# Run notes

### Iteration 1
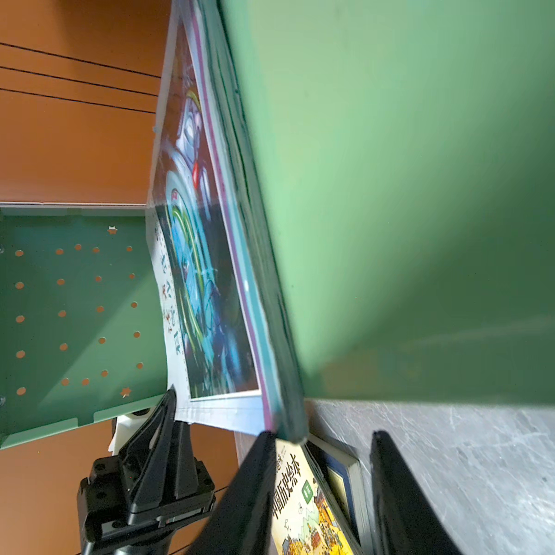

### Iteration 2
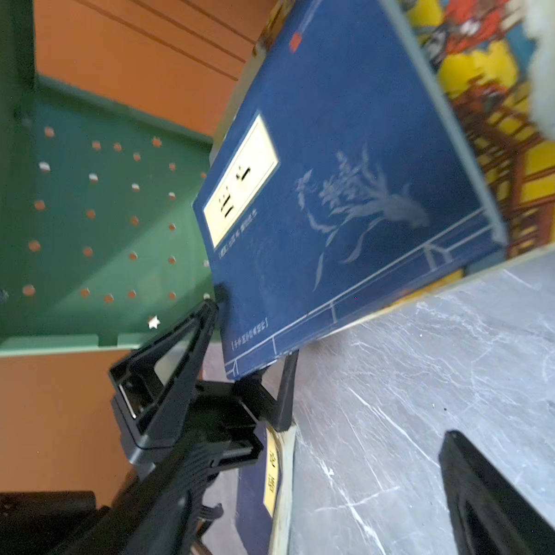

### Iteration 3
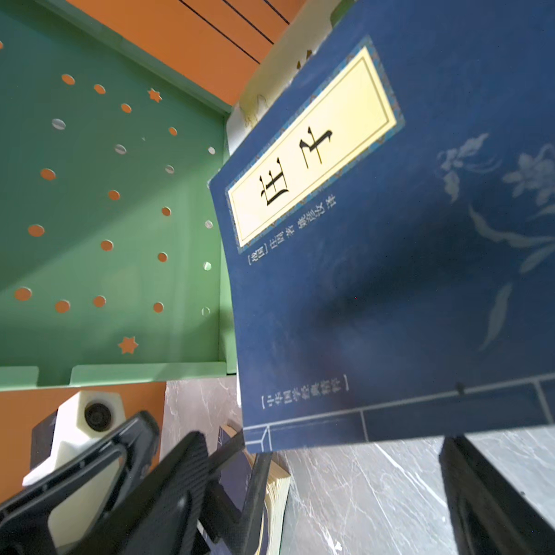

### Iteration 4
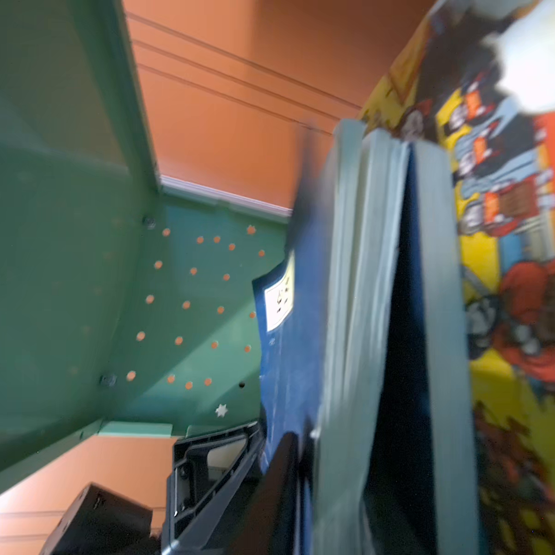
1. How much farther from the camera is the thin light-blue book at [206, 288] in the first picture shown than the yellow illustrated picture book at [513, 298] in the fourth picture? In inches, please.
3.5 inches.
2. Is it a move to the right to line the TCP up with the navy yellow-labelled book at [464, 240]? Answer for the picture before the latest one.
Yep.
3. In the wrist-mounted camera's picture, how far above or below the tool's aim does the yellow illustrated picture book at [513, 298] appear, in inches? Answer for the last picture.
Up by 2.0 inches.
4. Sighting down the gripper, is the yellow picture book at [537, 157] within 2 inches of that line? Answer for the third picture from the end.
Nope.
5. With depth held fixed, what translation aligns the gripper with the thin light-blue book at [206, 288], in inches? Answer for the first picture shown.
Left by 2.4 inches / up by 0.3 inches.
